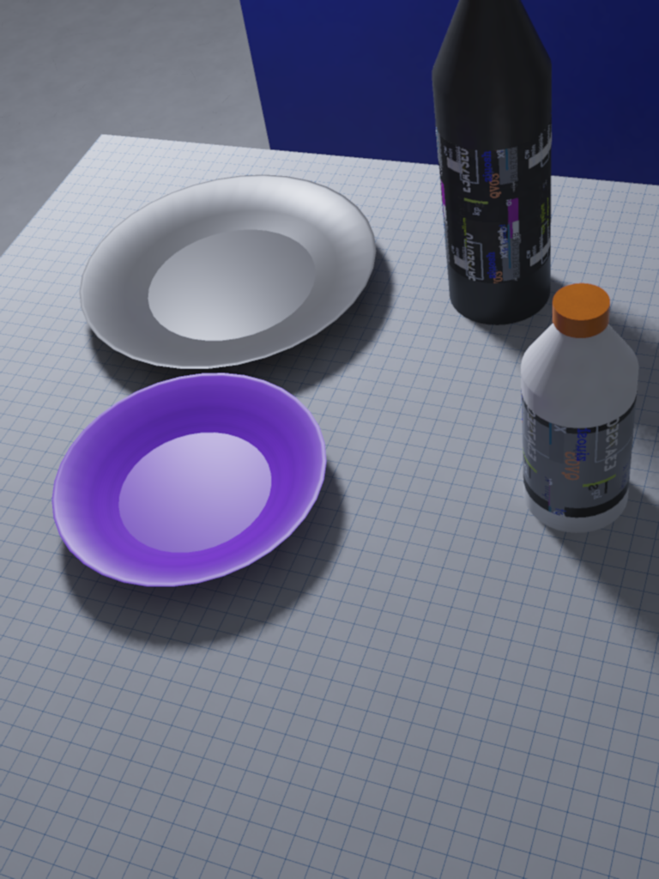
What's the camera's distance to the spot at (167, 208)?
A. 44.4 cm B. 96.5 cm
B.
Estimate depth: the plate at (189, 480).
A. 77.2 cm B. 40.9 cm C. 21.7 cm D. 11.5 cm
A.
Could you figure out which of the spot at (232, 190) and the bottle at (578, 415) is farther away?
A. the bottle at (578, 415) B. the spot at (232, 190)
B.
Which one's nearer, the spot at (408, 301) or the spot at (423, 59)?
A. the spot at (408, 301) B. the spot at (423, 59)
A.
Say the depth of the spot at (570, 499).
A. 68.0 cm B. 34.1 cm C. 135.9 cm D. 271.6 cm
A.
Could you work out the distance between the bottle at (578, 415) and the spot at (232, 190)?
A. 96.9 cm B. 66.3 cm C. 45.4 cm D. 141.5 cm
C.
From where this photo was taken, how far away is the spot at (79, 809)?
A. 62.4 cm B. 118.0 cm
A.
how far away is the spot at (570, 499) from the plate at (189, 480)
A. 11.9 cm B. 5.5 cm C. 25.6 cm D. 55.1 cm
C.
